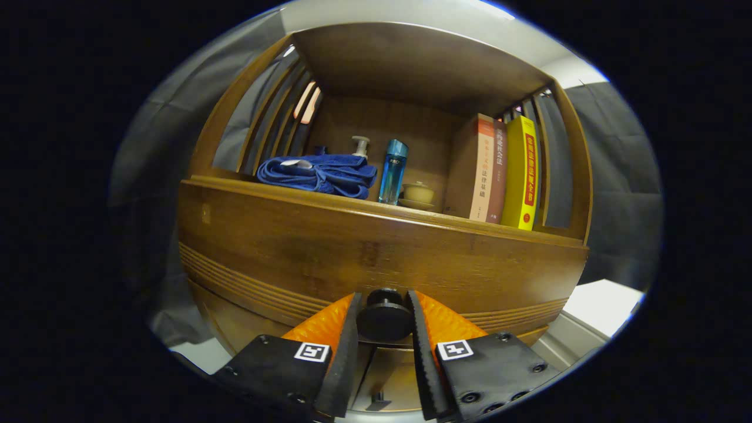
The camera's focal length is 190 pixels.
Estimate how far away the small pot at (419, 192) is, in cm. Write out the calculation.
True size ≈ 7.7 cm
Edges: (404, 189), (433, 194)
Apparent size = √((433 - 404)² + (194 - 189)²) = 29 px
Depth = focal length × true size / apparent size = 190 × 7.7 / 29 = 50.4 cm
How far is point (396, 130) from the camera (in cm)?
54.5
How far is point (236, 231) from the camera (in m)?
0.139
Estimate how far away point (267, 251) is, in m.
0.142
